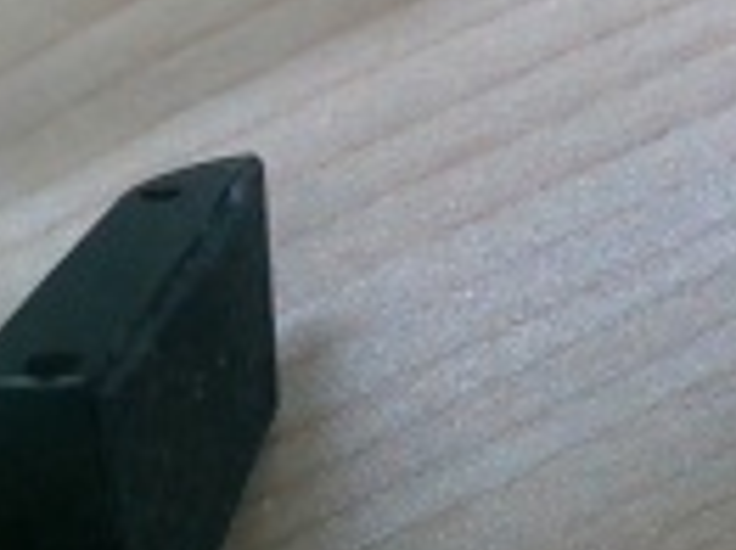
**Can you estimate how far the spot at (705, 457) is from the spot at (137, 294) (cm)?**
Best guess: 5.5 centimeters.

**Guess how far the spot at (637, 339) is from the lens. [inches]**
About 4.4 inches.

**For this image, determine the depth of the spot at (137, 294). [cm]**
Depth: 7.5 centimeters.

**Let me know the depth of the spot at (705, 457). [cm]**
10.6 centimeters, roughly.

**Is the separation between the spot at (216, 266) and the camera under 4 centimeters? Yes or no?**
No.

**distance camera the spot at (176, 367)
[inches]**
Roughly 3.0 inches from the viewpoint.

